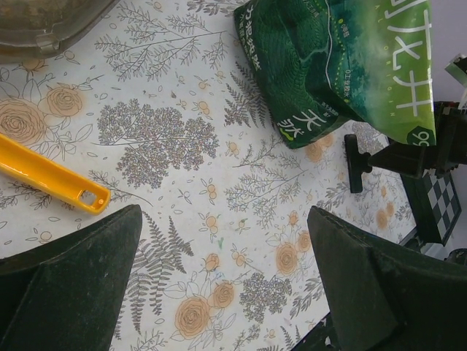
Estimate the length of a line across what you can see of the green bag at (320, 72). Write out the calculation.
True span: about 18.3 cm
Edge pixels: (254, 74), (429, 70)
Apparent span = sqrt((429 - 254)^2 + (74 - 70)^2) = 175 px
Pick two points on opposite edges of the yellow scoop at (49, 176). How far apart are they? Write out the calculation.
True span: about 2.2 cm
Edge pixels: (43, 190), (56, 163)
Apparent span = sqrt((56 - 43)^2 + (190 - 163)^2) = 30 px
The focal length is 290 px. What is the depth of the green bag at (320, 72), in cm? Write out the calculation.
Distance = focal length * true span / apparent span = 290 * 18.3 / 175 = 30.3 cm
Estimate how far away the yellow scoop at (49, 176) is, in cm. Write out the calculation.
Distance = focal length * true span / apparent span = 290 * 2.2 / 30 = 21.3 cm
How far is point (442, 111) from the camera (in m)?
0.354
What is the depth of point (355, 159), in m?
0.486
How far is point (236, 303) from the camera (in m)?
0.326
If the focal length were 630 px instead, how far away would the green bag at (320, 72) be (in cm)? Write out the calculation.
Distance = focal length * true span / apparent span = 630 * 18.3 / 175 = 65.9 cm
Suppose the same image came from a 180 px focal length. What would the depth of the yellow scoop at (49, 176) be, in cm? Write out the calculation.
Distance = focal length * true span / apparent span = 180 * 2.2 / 30 = 13.2 cm
